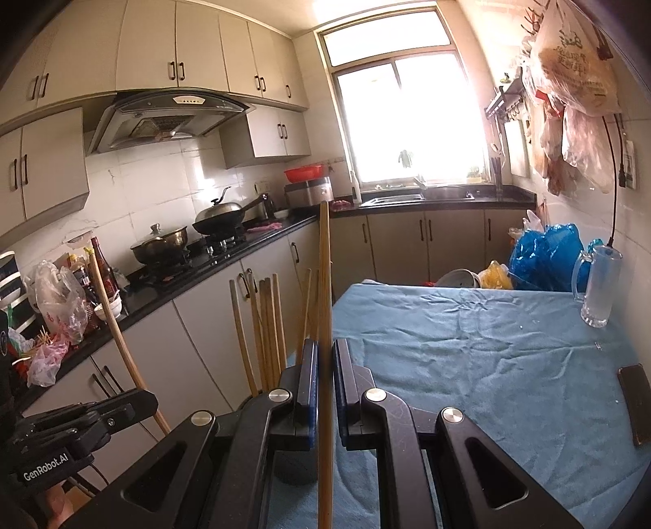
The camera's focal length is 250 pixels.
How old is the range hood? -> Can't tell from the photo.
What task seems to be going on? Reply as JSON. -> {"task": "handling an upright wooden stick with a gripper"}
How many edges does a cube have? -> Twelve edges.
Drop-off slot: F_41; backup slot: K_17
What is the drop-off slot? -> The drop-off slot is F_41.
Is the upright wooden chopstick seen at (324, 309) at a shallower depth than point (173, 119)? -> Yep.
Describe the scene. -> A kitchen with pale cabinets, a dark L-shaped counter and a bright window above the sink. Black gripper jaws are in the foreground, by several upright wooden sticks and a table with a blue cloth. Plastic bags hang on the right-hand wall, and pans sit on the stove at left.
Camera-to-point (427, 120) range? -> Roughly 1552 millimetres.
